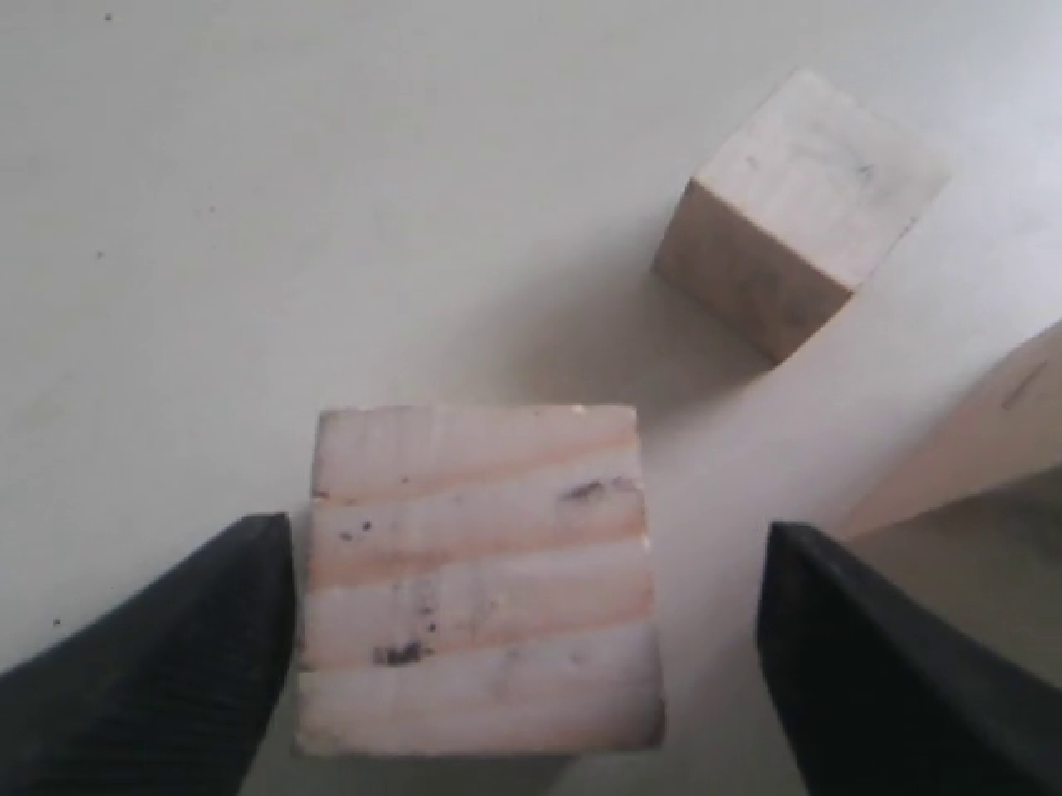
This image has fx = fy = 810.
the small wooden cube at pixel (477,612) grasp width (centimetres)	4.6
